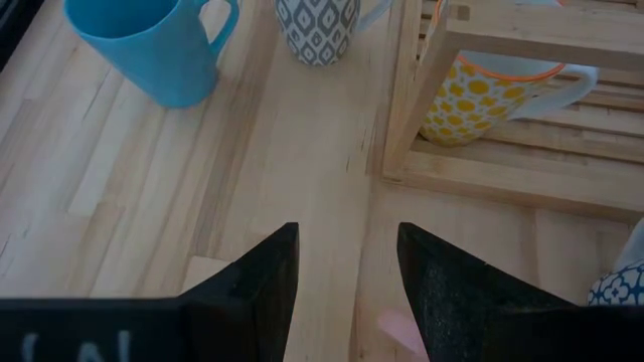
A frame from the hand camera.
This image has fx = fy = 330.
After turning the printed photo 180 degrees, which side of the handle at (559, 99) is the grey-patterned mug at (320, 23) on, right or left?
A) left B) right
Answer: B)
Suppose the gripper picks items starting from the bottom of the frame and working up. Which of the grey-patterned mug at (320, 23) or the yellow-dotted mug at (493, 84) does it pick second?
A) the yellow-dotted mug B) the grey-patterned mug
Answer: B)
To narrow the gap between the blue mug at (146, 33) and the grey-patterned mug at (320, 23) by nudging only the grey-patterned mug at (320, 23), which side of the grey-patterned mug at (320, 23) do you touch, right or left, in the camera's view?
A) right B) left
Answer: A)
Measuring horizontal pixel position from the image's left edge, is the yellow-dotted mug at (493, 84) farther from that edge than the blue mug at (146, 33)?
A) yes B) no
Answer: A)
